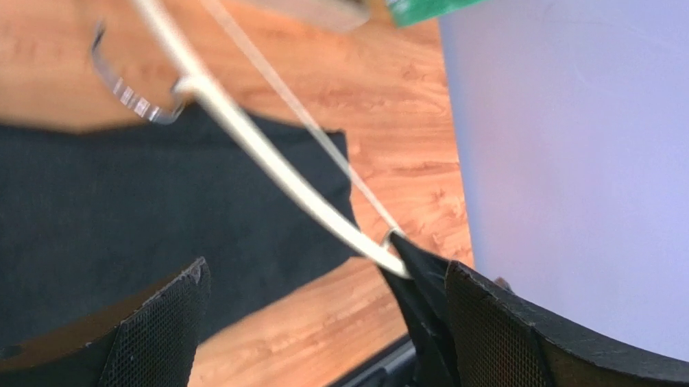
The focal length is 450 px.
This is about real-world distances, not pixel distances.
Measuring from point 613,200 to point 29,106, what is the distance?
0.850 m

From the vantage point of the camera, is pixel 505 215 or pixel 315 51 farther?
pixel 505 215

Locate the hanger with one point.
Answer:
(243, 129)

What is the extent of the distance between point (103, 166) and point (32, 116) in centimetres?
7.2

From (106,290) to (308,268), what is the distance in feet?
0.751

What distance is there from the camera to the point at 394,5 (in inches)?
22.24

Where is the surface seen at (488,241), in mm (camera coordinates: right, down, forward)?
(297, 100, 929)

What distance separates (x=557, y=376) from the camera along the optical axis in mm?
71

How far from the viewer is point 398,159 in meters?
0.747

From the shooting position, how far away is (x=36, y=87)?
1.104 feet

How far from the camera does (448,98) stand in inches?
36.57

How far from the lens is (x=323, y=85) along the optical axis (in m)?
0.615

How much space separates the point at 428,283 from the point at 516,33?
2.315 feet

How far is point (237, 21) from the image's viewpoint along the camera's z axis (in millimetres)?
506

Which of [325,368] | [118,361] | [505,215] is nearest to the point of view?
[118,361]

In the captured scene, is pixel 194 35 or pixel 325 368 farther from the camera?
pixel 325 368

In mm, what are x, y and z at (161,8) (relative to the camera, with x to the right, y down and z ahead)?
(-174, -176, 418)

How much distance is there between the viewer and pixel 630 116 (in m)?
0.764
